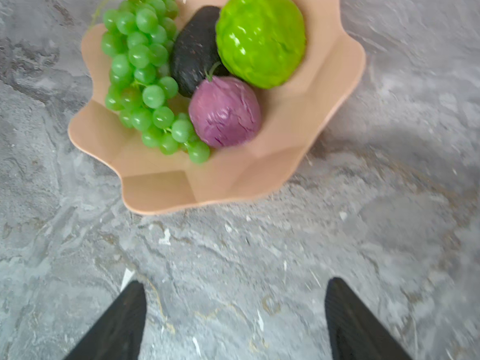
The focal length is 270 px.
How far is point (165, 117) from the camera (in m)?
0.238
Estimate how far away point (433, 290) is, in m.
0.190
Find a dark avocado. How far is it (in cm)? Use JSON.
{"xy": [195, 55], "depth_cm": 24.6}
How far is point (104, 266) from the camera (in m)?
0.266
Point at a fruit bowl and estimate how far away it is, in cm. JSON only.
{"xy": [166, 184], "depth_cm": 22.3}
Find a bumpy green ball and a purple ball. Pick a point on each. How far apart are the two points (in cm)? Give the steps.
Bumpy green ball: pixel (261, 31), depth: about 20.9 cm
Purple ball: pixel (225, 116), depth: about 21.5 cm
Offset in the image plane: about 6.6 cm
Depth offset = 21.5 - 20.9 = 0.6 cm
Straight-line distance = sqrt(offset in the image plane^2 + depth offset^2) = sqrt(6.6^2 + 0.6^2) = 6.6 cm
